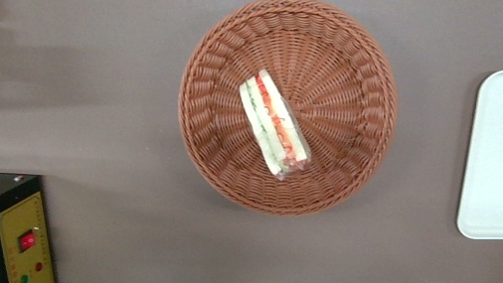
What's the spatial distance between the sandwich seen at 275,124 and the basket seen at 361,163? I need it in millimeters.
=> roughly 145 millimeters
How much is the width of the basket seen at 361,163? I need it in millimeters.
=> roughly 289 millimeters
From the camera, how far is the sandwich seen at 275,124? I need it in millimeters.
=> roughly 486 millimeters
